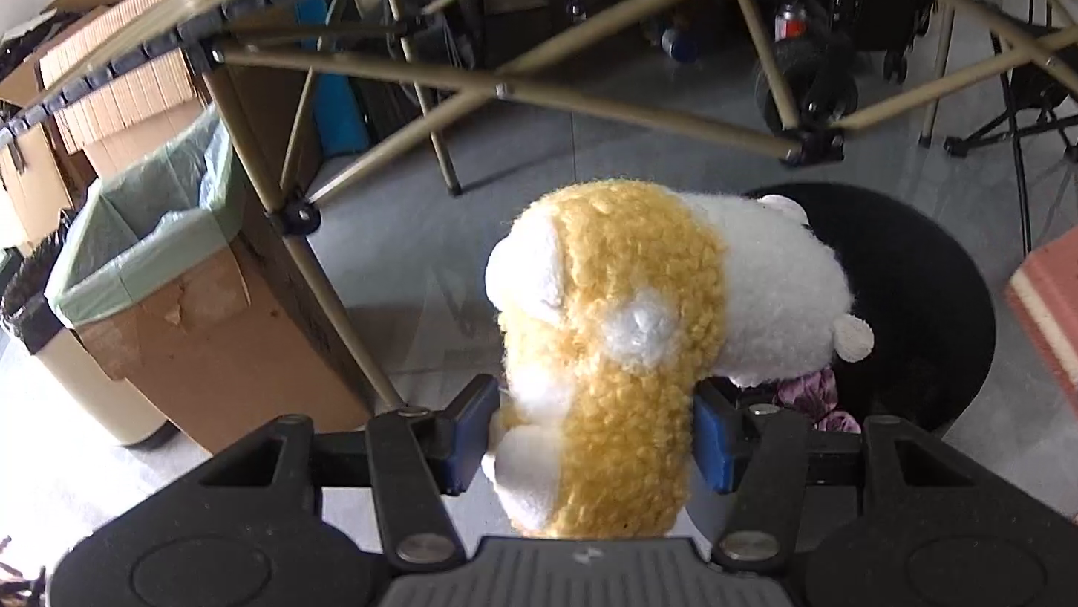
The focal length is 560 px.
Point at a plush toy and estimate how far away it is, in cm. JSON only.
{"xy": [624, 291], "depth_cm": 12.1}
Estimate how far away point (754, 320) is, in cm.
14.2
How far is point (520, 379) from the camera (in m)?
0.127
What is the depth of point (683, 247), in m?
0.130
